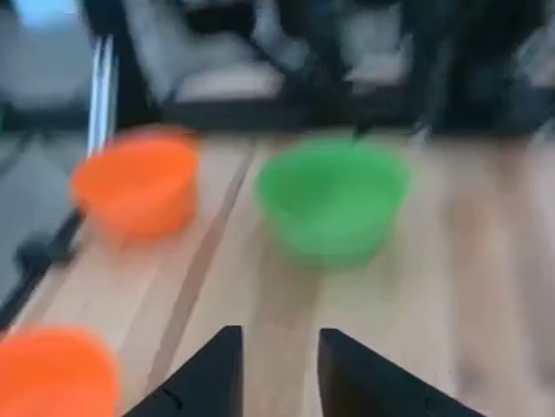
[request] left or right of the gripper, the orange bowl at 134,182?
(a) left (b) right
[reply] (a) left
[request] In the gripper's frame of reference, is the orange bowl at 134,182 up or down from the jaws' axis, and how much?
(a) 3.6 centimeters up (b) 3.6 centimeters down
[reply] (b) 3.6 centimeters down
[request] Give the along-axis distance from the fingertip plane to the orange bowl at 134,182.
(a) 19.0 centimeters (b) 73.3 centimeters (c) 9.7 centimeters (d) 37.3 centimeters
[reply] (d) 37.3 centimeters
